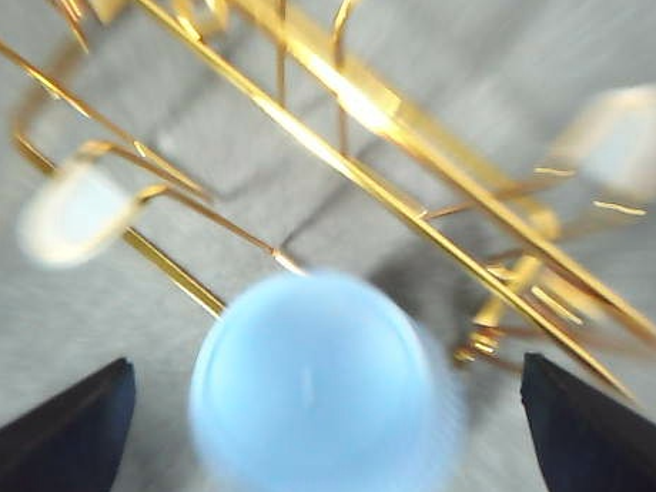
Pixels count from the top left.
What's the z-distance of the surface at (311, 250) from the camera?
29.8 cm
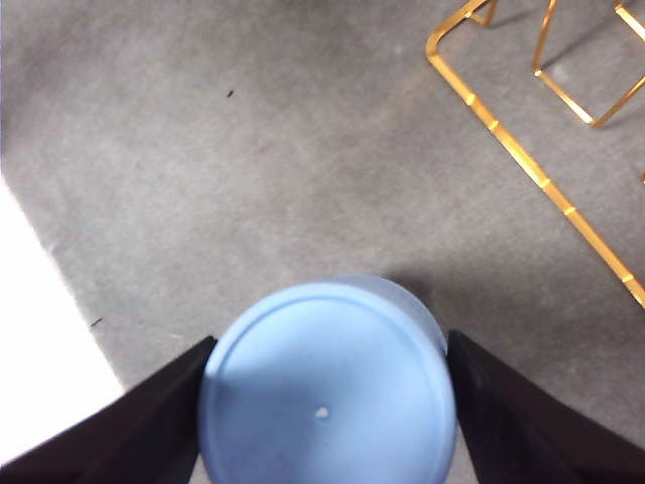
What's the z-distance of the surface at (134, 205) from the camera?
28.1 cm
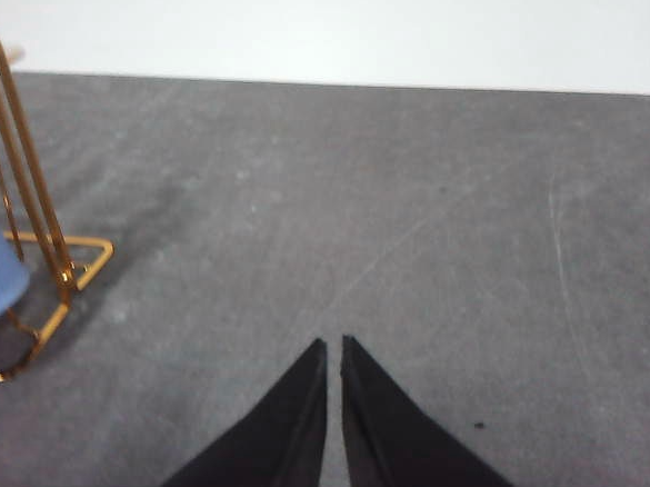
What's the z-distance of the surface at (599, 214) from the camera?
42.1 cm
